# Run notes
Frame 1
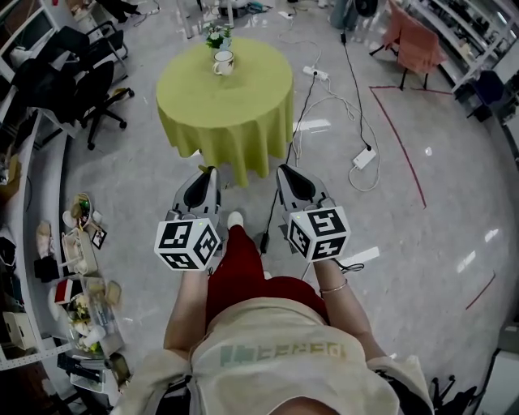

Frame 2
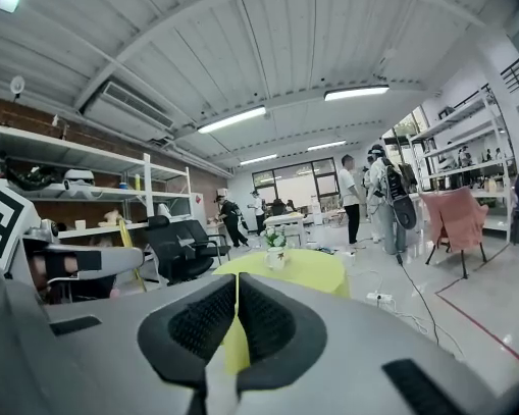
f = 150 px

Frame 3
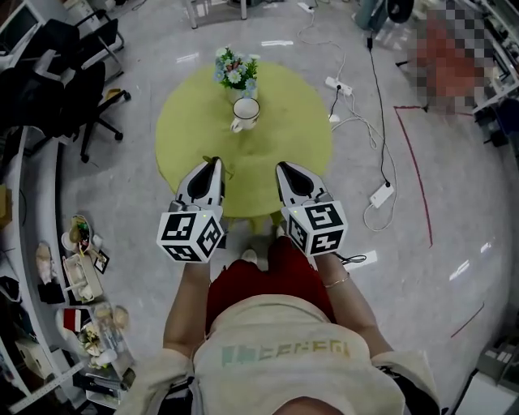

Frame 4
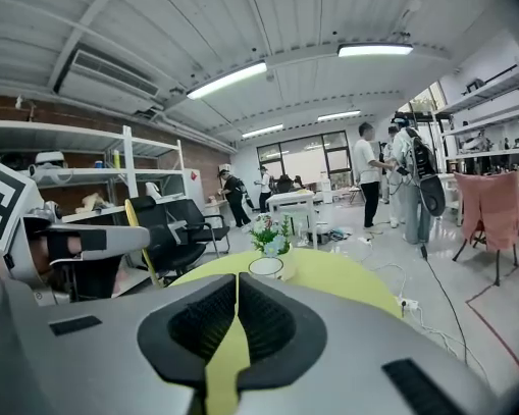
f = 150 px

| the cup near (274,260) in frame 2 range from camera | 2 ft |
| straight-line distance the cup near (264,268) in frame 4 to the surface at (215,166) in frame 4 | 17 ft |
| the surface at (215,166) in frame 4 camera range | 17 ft |
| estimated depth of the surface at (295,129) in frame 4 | 17 ft |
